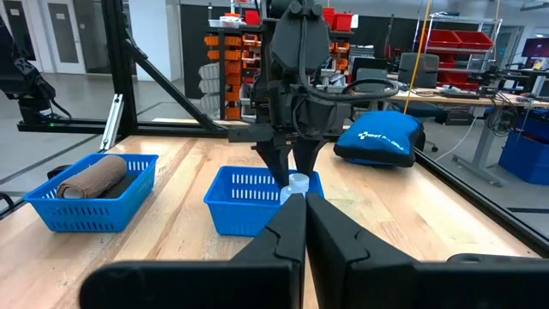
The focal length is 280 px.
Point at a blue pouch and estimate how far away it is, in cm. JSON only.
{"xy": [376, 142], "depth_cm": 57.6}
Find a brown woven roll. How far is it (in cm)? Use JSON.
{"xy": [87, 184], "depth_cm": 33.9}
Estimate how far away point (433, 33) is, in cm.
348.6
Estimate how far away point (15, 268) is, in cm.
29.8
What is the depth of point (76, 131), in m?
0.733
